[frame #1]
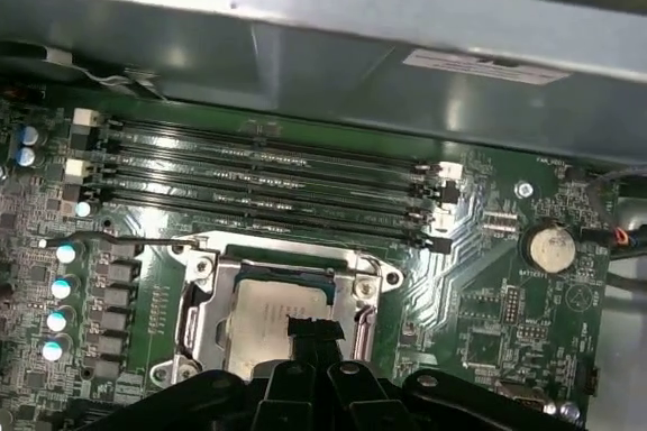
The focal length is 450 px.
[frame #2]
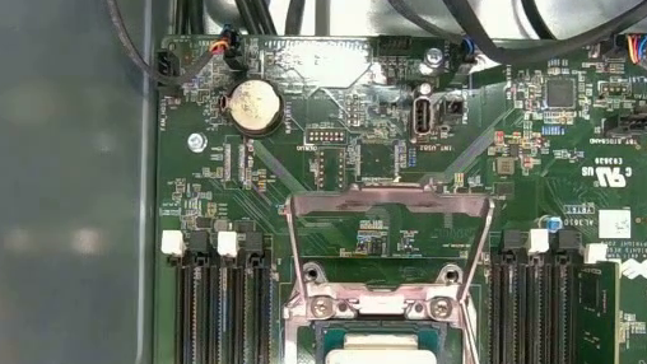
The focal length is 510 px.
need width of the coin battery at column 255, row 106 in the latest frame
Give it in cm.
About 2.3 cm.
